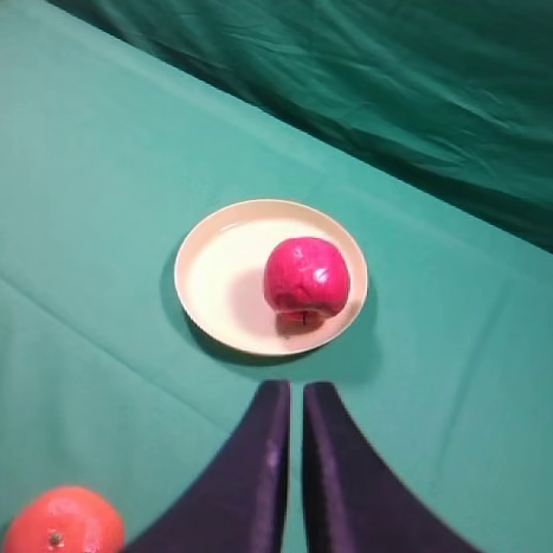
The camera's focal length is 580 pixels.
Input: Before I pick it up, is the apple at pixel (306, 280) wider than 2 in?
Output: yes
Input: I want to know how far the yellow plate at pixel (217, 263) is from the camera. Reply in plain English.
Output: It's about 22.3 in away.
